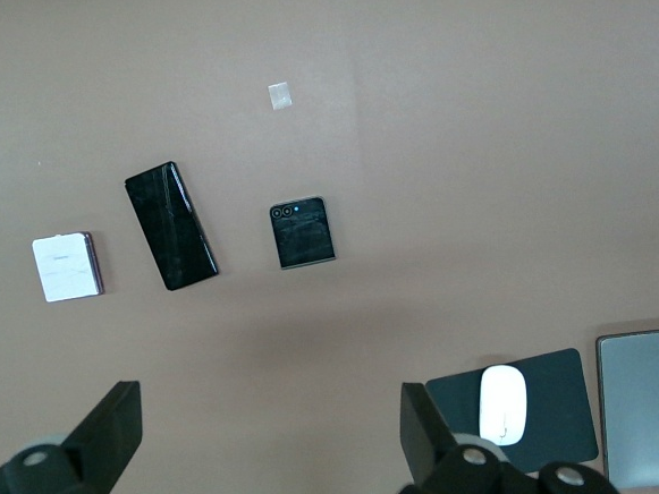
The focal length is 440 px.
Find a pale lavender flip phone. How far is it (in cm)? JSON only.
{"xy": [66, 267], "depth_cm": 57.7}
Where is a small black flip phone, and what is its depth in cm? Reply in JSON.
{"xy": [302, 233], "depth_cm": 56.7}
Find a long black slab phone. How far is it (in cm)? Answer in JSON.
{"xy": [171, 226], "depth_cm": 57.2}
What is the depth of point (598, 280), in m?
0.558
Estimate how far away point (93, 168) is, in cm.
57.0
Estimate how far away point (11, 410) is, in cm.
62.2
